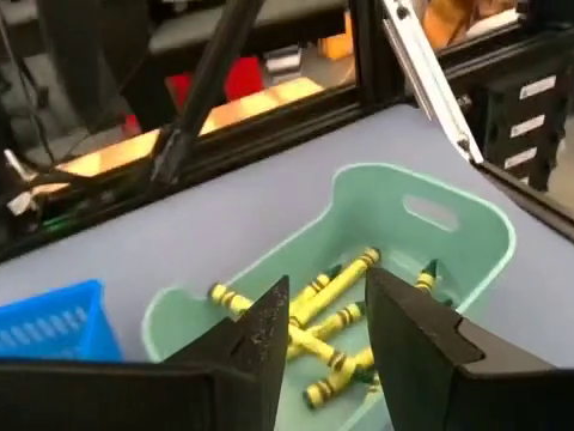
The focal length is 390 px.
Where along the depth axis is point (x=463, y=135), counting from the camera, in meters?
Point (x=463, y=135) sits about 0.304 meters away.
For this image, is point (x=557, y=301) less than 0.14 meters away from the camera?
No.
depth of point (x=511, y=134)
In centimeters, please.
Around 42.8 centimeters.
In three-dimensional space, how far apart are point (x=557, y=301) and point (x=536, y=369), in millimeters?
Approximately 180 millimeters.
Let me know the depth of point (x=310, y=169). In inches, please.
I'd estimate 13.2 inches.
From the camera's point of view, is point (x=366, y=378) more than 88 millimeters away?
Yes.
